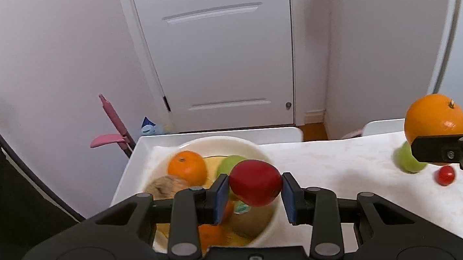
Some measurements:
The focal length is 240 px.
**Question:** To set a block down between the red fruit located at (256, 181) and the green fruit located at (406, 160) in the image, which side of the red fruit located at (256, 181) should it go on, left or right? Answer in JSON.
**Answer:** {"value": "right"}

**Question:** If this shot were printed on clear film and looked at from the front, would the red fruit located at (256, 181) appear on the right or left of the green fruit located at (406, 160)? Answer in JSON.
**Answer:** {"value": "left"}

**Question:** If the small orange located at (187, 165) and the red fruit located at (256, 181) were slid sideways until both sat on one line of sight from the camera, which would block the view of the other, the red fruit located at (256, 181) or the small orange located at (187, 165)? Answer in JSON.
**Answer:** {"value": "the red fruit"}

